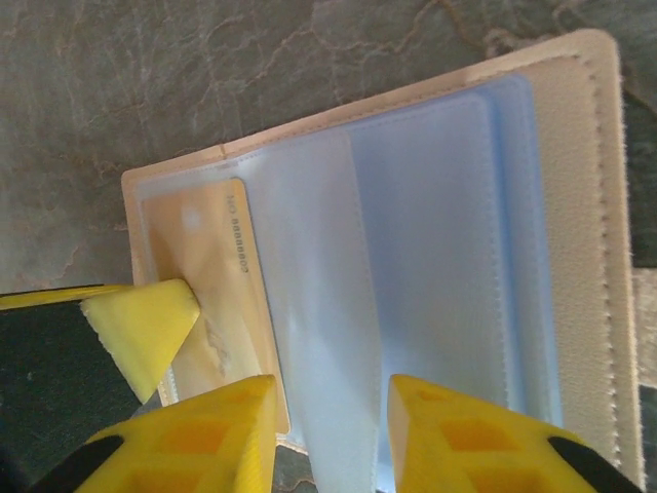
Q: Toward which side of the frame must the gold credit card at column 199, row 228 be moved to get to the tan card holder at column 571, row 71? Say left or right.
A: Right.
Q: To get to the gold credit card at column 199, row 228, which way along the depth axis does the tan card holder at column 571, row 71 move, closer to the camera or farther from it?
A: Farther.
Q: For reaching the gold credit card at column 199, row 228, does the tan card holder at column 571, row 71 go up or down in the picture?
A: Down.
